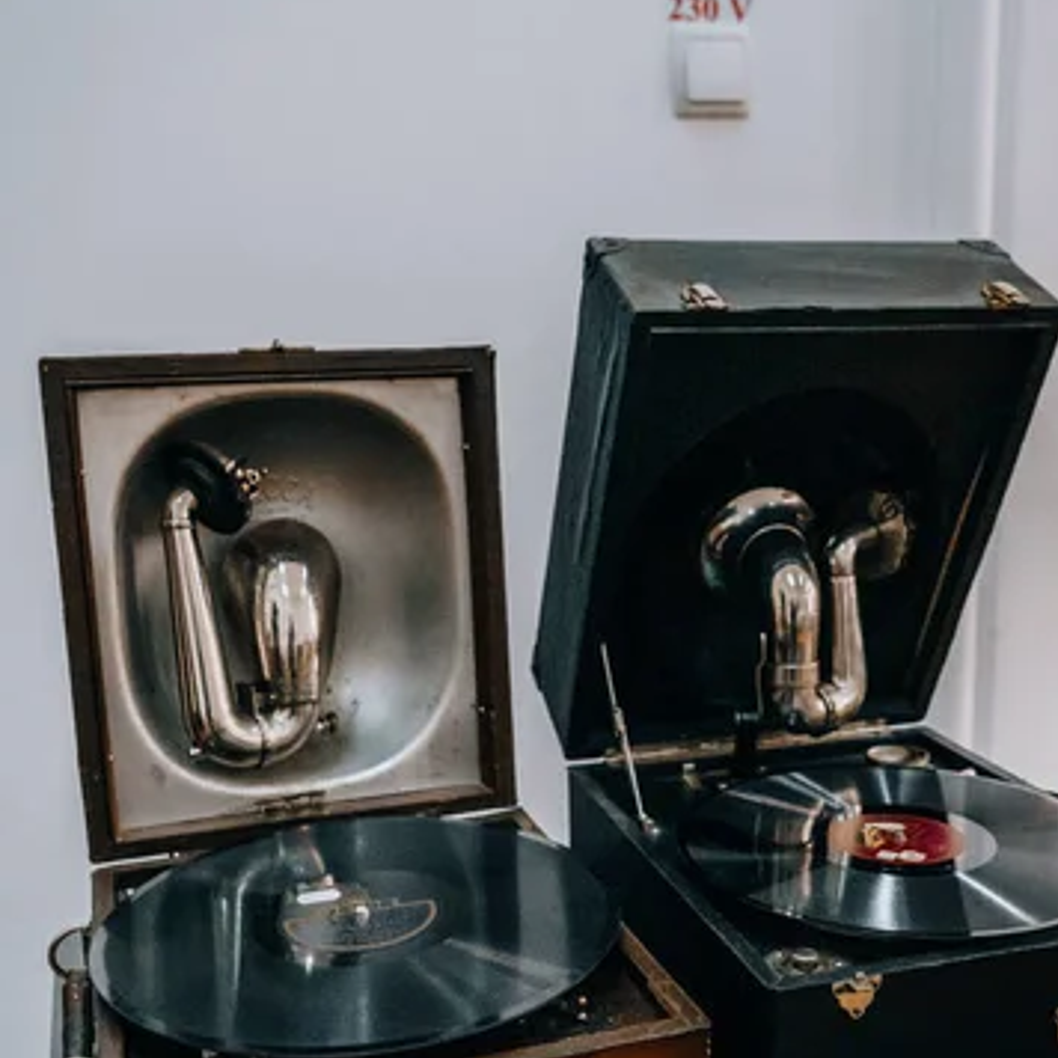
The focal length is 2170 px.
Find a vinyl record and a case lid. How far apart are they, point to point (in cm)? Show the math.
Vinyl record: at (352, 937), depth ≈ 105.4 cm
Case lid: at (774, 420), depth ≈ 123.9 cm
Gap across the image ≈ 34.6 cm
Depth gap = 123.9 - 105.4 = 18.5 cm
Distance = sqrt(gap across the image^2 + depth gap^2) = sqrt(34.6^2 + 18.5^2) = 39.2 cm
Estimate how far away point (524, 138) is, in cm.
131.5
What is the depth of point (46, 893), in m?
1.313
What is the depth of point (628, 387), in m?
1.129
